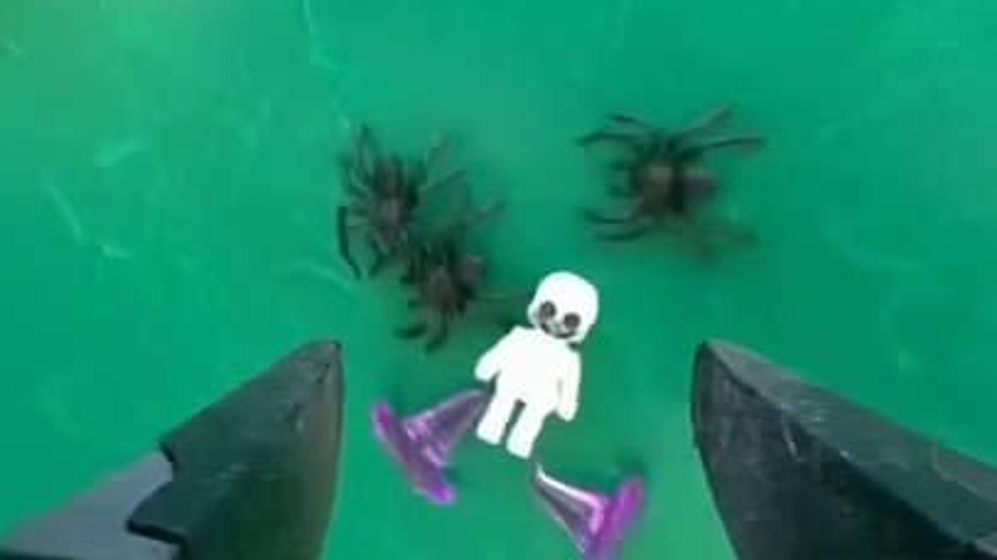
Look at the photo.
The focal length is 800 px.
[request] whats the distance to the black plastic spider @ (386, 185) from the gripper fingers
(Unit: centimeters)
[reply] around 7 centimetres
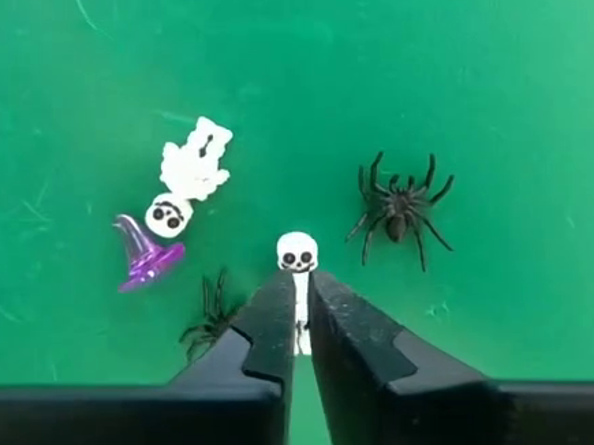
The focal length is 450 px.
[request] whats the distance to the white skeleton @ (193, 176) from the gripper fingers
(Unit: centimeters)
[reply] around 5 centimetres
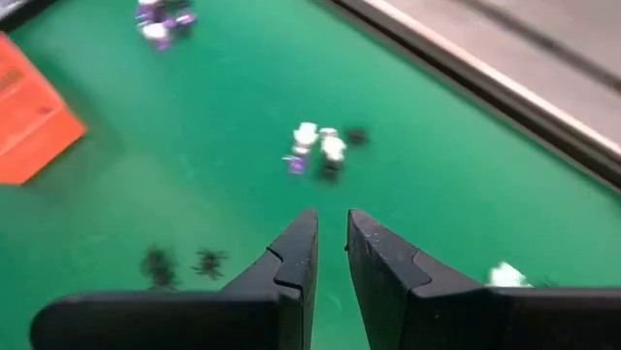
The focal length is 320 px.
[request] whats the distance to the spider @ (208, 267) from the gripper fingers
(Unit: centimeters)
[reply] around 23 centimetres
